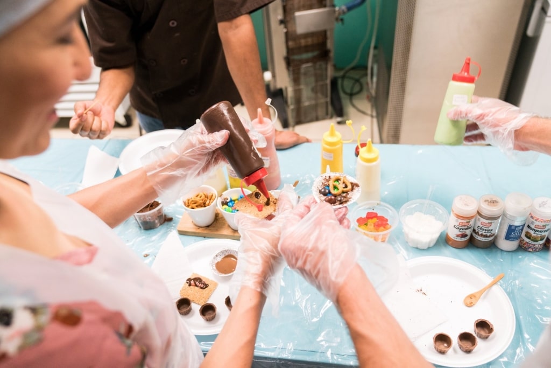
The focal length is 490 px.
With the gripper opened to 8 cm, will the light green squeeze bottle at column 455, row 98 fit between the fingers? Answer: yes
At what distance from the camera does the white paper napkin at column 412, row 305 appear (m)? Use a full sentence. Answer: The white paper napkin at column 412, row 305 is at a depth of 0.843 m.
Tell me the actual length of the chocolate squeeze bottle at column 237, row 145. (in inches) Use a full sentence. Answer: The estimated length of the chocolate squeeze bottle at column 237, row 145 is 7.5 in.
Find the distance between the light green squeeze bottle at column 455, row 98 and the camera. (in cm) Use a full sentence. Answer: In camera coordinates, the light green squeeze bottle at column 455, row 98 has a depth of 97.4 cm.
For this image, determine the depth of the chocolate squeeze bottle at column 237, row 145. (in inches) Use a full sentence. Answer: Along the camera's viewing axis, the chocolate squeeze bottle at column 237, row 145 is 34.3 in out.
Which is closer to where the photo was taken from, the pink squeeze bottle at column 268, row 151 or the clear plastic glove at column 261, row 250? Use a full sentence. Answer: Weighing the pink squeeze bottle at column 268, row 151 against the clear plastic glove at column 261, row 250 for camera distance, the nearer is the clear plastic glove.
